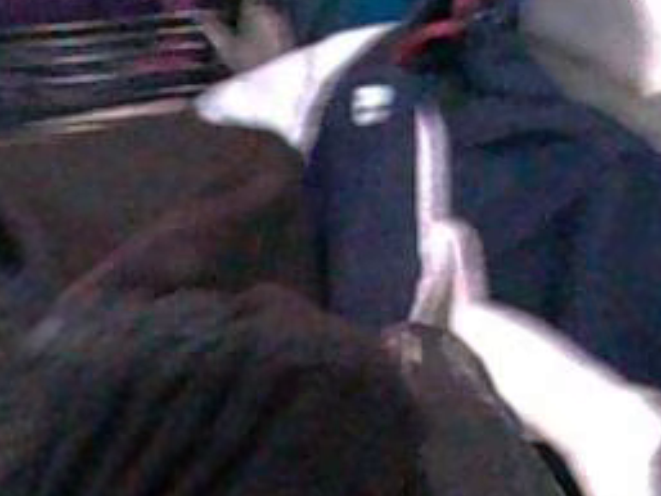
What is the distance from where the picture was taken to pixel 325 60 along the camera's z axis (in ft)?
1.503

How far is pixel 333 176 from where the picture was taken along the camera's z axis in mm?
387

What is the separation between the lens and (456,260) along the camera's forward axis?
0.389 m

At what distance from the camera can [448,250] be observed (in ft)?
1.266

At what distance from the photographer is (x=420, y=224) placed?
381 mm

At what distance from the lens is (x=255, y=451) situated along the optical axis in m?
0.062

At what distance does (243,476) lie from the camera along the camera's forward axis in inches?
2.42

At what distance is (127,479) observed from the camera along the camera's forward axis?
6.3cm

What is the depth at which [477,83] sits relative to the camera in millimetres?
404
